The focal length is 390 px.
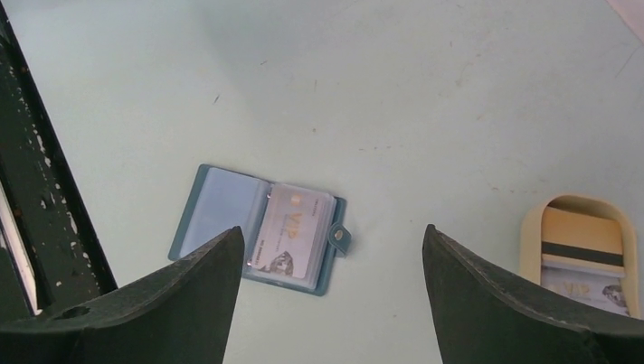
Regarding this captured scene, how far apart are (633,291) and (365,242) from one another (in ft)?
0.864

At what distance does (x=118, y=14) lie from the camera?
0.478 meters

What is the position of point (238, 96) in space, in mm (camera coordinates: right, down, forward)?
(-95, -98, 450)

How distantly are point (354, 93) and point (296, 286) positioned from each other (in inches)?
9.06

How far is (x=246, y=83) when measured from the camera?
0.456 metres

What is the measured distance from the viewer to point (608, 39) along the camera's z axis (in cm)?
50.8

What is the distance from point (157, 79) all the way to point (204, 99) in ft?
0.196

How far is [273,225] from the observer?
38.8cm

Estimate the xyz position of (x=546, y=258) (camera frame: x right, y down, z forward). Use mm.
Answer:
(221, 76, 371)

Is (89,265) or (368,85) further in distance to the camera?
(368,85)

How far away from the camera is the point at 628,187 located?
440 millimetres

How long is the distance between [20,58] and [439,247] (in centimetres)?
53.4

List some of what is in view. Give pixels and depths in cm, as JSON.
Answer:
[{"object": "tan oval tray", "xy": [530, 225], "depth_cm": 38.7}]

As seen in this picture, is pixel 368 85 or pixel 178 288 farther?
pixel 368 85

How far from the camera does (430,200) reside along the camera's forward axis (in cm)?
42.2

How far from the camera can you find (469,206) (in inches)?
16.60

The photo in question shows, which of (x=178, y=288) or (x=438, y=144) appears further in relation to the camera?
(x=438, y=144)

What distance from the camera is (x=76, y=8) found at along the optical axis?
477 mm
